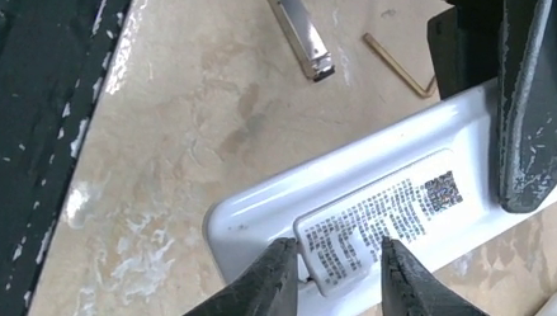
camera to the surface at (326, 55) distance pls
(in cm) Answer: about 29.7 cm
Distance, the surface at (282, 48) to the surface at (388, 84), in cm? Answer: about 7.4 cm
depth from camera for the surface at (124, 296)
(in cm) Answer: about 24.9 cm
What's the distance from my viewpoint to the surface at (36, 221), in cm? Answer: about 23.6 cm
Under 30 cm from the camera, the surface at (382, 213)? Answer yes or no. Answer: yes
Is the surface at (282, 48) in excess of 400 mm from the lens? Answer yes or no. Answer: no
